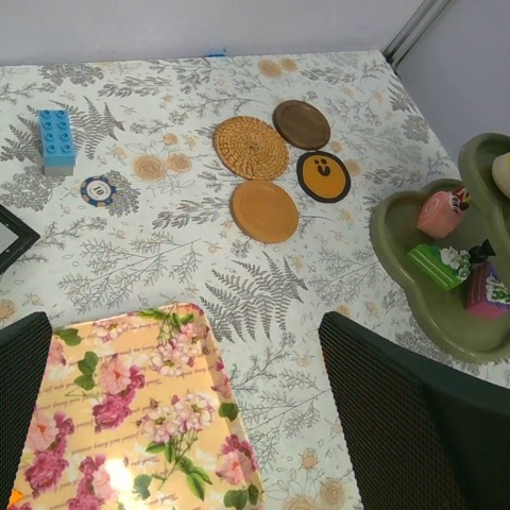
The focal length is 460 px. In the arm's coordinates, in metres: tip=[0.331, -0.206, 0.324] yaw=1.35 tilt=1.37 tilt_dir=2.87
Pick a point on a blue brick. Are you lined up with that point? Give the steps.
Blue brick: at (57, 149)
Where the gripper would land if lowered straight down: (95, 435)
Error right in the image ≈ -0.073 m
Error up in the image ≈ 0.282 m
Image right, in the arm's axes = (cos(yaw), sin(yaw)) = (cos(1.35), sin(1.35)) = (0.219, 0.976)
Image up, in the arm's axes = (-sin(yaw), cos(yaw)) = (-0.976, 0.219)
Move = error right * image right + error up * image up = -0.073 * (0.219, 0.976) + 0.282 * (-0.976, 0.219) = (-0.291, -0.009) m
Target = tip + move = (0.331, -0.206) + (-0.291, -0.009) = (0.040, -0.215) m
Distance to move = sqrt((-0.291)^2 + (-0.009)^2) = 0.291 m
Lined up (within 0.02 m)? 0.291 >= 0.02, so no
